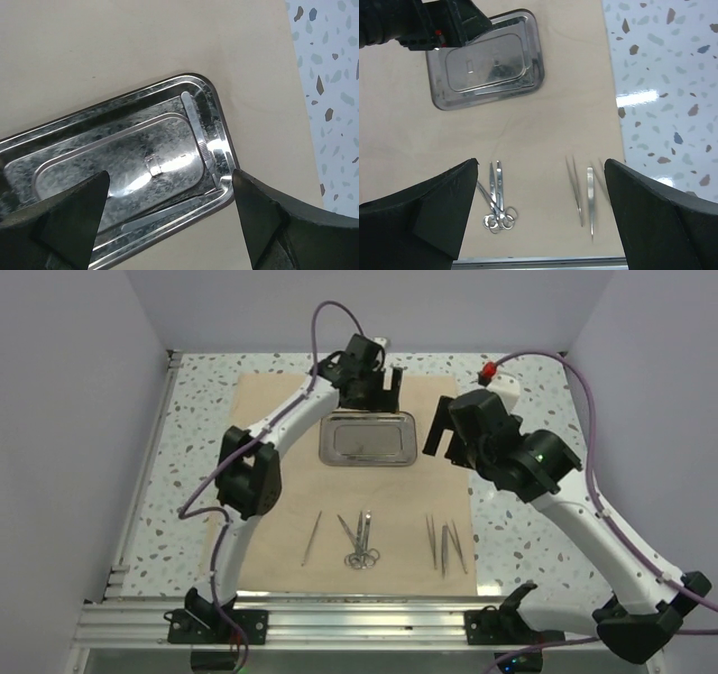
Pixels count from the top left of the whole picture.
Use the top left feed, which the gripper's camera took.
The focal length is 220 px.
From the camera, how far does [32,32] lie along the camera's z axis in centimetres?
19.1

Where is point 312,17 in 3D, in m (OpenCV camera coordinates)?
(0.165, -0.152, 0.276)

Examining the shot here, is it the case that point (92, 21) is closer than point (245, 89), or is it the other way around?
point (92, 21)

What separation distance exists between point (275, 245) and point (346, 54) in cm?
32.7

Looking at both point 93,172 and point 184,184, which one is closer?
point 93,172

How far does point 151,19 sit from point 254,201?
0.647 ft

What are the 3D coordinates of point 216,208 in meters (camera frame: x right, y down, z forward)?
(0.042, 0.088, 0.270)

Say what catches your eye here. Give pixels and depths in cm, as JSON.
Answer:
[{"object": "wrap sheet", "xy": [141, 39], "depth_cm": 21.7}, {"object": "tray", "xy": [207, 96], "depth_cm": 24.4}]

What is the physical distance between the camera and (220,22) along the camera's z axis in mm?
239

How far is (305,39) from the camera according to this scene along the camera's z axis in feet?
0.909

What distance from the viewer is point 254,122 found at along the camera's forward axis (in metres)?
0.270

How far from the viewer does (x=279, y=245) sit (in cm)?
8.1

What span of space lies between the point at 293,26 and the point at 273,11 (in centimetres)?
3.5

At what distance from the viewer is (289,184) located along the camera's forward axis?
0.301 m

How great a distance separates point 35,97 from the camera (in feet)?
0.651

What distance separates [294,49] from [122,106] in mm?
224

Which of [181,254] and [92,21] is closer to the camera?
[92,21]

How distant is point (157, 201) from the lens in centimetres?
24.7
